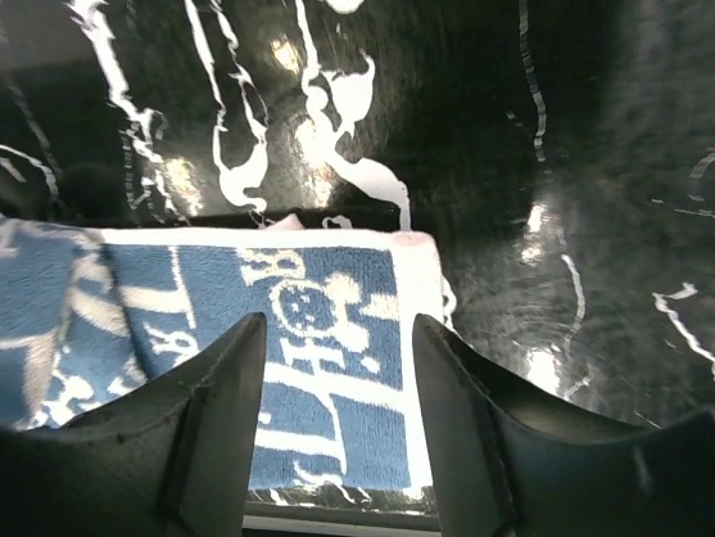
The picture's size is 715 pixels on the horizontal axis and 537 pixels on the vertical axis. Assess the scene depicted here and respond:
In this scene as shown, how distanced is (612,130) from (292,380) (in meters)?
0.145

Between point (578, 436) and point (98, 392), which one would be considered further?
point (98, 392)

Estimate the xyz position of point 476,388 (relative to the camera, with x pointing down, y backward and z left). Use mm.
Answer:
(21, -90, -21)

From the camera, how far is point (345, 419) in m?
0.205

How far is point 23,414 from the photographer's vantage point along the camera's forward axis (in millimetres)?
149

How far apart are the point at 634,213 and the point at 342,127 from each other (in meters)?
0.091

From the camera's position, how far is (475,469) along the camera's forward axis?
0.081m

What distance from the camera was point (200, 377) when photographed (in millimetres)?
94

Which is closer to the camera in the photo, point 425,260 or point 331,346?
point 425,260

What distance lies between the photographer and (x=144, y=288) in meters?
0.198

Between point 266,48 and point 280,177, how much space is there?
41mm

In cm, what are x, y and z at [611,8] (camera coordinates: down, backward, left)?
(-6.4, -12.4, -6.3)

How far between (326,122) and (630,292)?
4.34 inches

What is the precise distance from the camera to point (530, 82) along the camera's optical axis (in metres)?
0.136

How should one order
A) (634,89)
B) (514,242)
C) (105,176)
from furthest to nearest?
(105,176), (514,242), (634,89)

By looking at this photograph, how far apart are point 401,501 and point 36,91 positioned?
232 millimetres

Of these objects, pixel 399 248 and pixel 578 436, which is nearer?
pixel 578 436

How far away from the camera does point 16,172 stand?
0.631ft

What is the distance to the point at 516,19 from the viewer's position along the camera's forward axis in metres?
0.129

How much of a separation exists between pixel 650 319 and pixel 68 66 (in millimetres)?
210

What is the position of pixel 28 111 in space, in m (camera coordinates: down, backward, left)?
(-0.057, -0.176, 0.119)

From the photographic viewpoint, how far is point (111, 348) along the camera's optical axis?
0.200 meters

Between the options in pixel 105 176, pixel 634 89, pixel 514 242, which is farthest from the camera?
pixel 105 176
